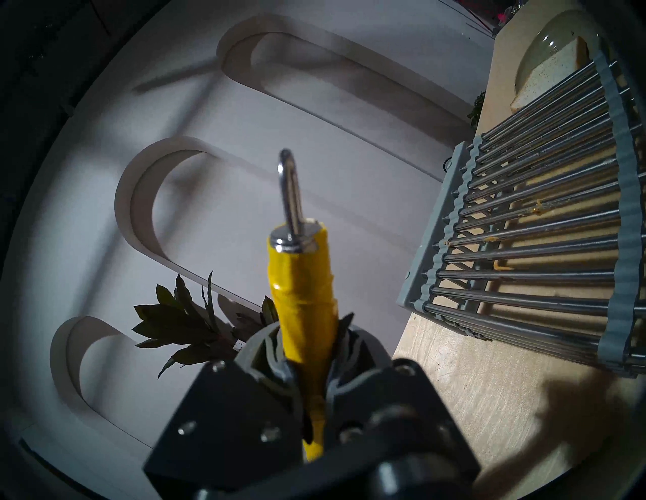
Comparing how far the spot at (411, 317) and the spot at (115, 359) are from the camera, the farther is the spot at (115, 359).
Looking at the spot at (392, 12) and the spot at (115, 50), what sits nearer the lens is the spot at (115, 50).
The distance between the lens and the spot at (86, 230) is 1.34 metres.
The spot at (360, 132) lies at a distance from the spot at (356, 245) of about 0.88 metres.
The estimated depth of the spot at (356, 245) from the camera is 1.72 metres.
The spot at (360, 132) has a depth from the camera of 1.83 metres.
